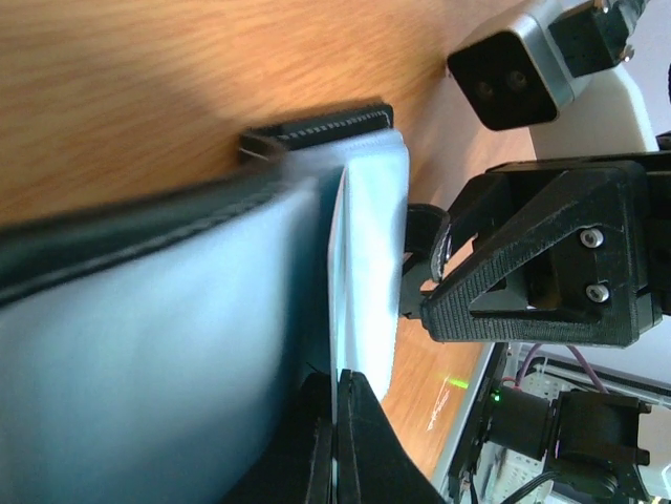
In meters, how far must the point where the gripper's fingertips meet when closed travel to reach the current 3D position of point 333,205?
0.04

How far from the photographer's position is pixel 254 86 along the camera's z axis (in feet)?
0.28

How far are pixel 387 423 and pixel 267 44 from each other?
7.9 centimetres

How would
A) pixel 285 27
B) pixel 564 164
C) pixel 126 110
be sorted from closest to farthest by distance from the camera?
pixel 126 110 < pixel 285 27 < pixel 564 164

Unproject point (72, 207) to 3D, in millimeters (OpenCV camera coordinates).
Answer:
(-39, -6, 61)

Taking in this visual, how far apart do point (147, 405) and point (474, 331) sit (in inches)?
4.45

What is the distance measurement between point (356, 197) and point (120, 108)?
62 mm

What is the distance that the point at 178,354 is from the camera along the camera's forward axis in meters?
0.07

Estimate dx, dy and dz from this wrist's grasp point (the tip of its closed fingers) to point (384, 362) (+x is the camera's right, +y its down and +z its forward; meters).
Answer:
(0.017, 0.004, 0.043)

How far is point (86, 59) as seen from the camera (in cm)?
5.9

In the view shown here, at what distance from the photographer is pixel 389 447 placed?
0.06m

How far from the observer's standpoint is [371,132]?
0.12 metres

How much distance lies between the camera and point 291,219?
0.09 m

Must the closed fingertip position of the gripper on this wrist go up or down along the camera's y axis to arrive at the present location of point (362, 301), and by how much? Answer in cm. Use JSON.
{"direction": "up", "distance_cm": 1.9}

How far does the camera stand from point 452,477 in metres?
0.38

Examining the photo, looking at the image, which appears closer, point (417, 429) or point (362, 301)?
point (362, 301)

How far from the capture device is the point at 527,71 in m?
0.15

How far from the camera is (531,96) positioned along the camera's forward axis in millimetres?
158

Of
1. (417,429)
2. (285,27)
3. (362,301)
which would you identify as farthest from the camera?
(417,429)

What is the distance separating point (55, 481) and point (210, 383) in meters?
0.03

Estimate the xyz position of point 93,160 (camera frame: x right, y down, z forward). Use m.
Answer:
(-0.036, -0.014, 0.062)

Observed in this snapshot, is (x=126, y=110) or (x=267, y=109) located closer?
(x=126, y=110)

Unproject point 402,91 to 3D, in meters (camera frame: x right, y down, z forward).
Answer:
(0.025, -0.056, 0.147)

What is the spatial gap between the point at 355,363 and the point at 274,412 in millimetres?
37

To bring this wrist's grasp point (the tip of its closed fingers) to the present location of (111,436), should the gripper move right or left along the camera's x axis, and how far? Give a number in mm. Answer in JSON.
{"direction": "left", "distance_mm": 32}

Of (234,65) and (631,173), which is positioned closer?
(234,65)
